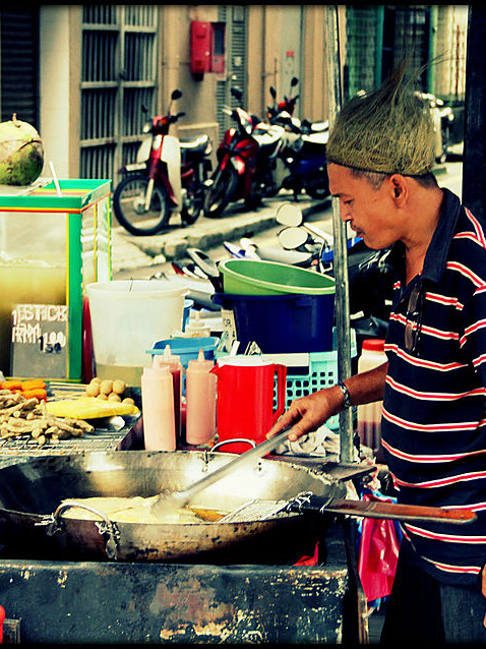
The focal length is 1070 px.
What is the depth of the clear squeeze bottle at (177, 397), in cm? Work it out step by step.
Endpoints: (153, 355), (179, 442)
Real span ≈ 28.0 cm
Span in the image = √((179 − 153)² + (442 − 355)²) = 91 px
Distance from the camera = focal length × real span ÷ span in the image = 1070 × 28.0 ÷ 91 = 329.2 cm
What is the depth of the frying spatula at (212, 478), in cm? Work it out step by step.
Endpoints: (152, 510), (287, 439)
Real span ≈ 36.5 cm
Span in the image = √((287 − 152)² + (510 − 439)²) = 153 px
Distance from the camera = focal length × real span ÷ span in the image = 1070 × 36.5 ÷ 153 = 255.3 cm
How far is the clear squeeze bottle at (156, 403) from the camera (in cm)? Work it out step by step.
Endpoints: (155, 365), (160, 451)
Real span ≈ 25.9 cm
Span in the image = √((160 − 155)² + (451 − 365)²) = 86 px
Distance from the camera = focal length × real span ÷ span in the image = 1070 × 25.9 ÷ 86 = 322.2 cm
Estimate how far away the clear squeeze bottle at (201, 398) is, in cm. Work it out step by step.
Endpoints: (201, 351), (201, 446)
Real span ≈ 29.0 cm
Span in the image = 446 − 351 = 95 px
Distance from the camera = focal length × real span ÷ span in the image = 1070 × 29.0 ÷ 95 = 326.6 cm
